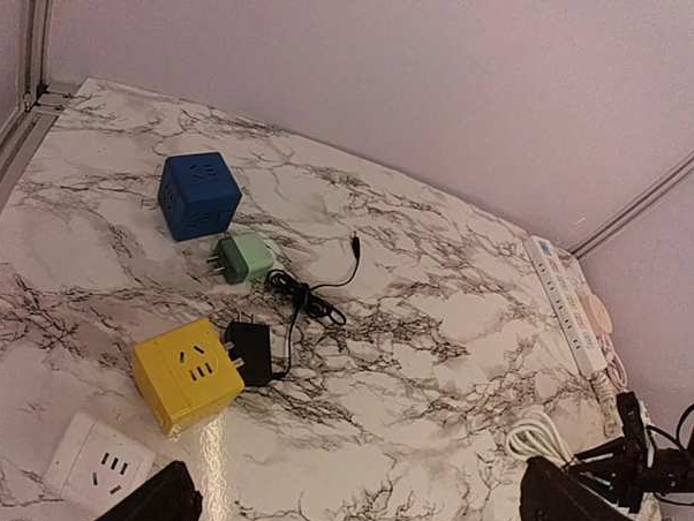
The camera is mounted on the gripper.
Sideways bump of the black plug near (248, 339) with the gripper: trailing edge is right or left, camera view?
Answer:
right
When listing objects in order starting from the image's left edge, does the blue cube socket near (200, 195) come before or after the gripper?
Answer:
before
Reading the photo as a north-up map, which of the green adapter or the black plug would you reach first when walking in from its northern edge?
Answer:
the green adapter
Is the claim 'the yellow cube socket near (187, 377) is nearer the camera than the green adapter' false?
Answer:
no
To line up the gripper with the black plug, which way, left or right, should the gripper be moved in the camera's view?
Answer:
left
When listing objects in order starting from the image's right edge, does the green adapter come before or after the gripper?
Answer:
after
